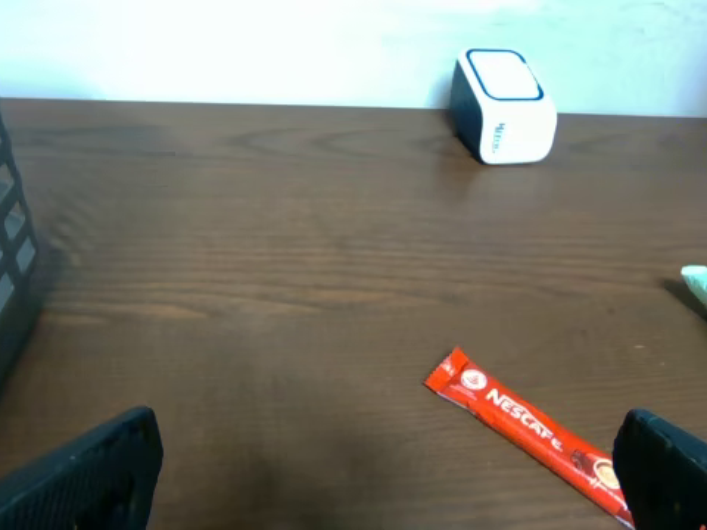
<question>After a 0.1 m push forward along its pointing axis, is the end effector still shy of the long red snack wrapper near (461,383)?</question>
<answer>yep</answer>
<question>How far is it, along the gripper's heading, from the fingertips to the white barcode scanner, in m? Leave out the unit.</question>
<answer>0.432</answer>
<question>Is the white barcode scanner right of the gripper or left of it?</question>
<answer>right</answer>
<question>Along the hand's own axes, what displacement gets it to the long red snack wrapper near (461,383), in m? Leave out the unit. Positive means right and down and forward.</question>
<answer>0.045, 0.113, 0.151</answer>
